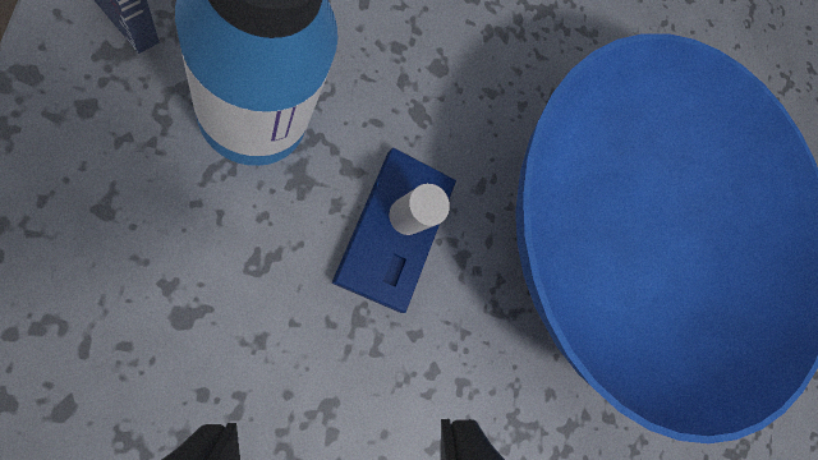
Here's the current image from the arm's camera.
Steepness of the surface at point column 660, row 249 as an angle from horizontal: 0 degrees
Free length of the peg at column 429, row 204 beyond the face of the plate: 0.027 m
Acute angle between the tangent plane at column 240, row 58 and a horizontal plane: 65 degrees
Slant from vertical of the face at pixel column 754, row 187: 37 degrees
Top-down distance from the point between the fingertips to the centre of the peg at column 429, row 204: 0.084 m
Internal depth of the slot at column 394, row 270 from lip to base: 0.003 m
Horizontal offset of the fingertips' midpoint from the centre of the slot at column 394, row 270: 0.062 m
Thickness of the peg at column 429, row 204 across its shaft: 0.017 m
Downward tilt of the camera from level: 69 degrees
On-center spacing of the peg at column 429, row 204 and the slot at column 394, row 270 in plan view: 0.025 m
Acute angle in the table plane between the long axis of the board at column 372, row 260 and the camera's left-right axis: 68 degrees
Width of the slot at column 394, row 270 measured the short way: 0.006 m
